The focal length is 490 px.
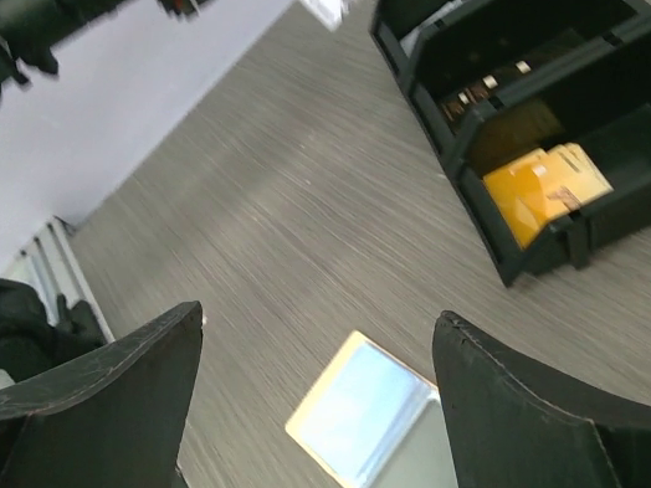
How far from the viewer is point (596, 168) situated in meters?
0.387

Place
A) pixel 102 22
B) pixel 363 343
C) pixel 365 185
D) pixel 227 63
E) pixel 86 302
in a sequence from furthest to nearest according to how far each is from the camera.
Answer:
1. pixel 227 63
2. pixel 102 22
3. pixel 86 302
4. pixel 365 185
5. pixel 363 343

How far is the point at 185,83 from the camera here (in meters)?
0.761

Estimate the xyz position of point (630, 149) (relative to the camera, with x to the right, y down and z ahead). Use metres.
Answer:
(0.241, -0.074, 0.384)

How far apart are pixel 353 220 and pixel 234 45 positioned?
0.443 m

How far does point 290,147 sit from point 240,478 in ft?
1.183

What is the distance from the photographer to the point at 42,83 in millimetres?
656

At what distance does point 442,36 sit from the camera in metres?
0.446

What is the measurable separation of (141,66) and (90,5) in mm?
396

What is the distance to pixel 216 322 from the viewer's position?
50.4 cm

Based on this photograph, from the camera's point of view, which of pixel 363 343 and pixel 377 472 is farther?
pixel 363 343

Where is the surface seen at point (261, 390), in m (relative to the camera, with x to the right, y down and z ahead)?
(-0.058, 0.134, 0.439)

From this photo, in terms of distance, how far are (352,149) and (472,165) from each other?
16.0 centimetres

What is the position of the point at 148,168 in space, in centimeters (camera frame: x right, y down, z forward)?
(-25.6, -10.9, 70.3)

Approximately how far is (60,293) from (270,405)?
1.247ft

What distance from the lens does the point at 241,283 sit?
51.2cm

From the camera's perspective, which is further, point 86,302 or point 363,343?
point 86,302

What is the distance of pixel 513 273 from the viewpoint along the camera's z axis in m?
0.342

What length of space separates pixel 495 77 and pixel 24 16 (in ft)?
1.299

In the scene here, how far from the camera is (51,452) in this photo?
0.223 feet

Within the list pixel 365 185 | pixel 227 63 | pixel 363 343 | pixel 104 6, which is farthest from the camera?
pixel 227 63

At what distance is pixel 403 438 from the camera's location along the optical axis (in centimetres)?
35.6

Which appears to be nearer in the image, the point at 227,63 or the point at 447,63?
the point at 447,63
